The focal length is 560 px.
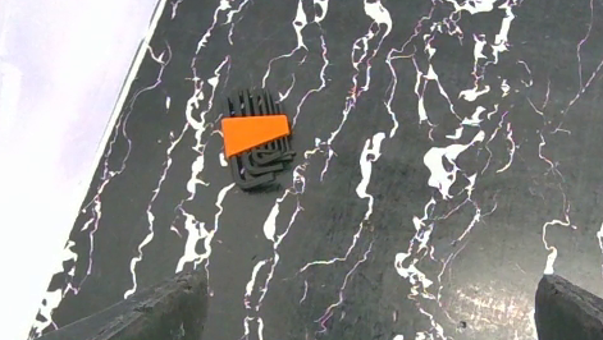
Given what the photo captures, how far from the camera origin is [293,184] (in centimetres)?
41.6

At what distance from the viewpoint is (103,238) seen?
43.3cm

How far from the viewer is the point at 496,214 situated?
0.376 meters

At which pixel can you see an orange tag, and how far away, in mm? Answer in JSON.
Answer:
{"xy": [256, 142], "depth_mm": 423}

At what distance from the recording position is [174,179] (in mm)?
437

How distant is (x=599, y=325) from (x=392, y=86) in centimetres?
34.2

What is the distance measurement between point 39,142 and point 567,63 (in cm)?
40.0

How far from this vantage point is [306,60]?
44.9cm

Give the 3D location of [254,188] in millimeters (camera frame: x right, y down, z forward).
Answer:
(-34, 14, 420)

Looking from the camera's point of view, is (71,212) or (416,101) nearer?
(416,101)

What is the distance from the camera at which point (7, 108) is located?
1.353ft

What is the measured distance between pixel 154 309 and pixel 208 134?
0.333 meters

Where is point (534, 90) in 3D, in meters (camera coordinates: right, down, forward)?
(0.175, -0.061, 0.401)

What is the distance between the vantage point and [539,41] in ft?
1.358

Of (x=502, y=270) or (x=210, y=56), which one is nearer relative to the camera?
(x=502, y=270)

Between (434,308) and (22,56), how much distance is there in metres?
0.334

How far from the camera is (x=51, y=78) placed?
0.444 metres

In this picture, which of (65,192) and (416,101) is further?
(65,192)
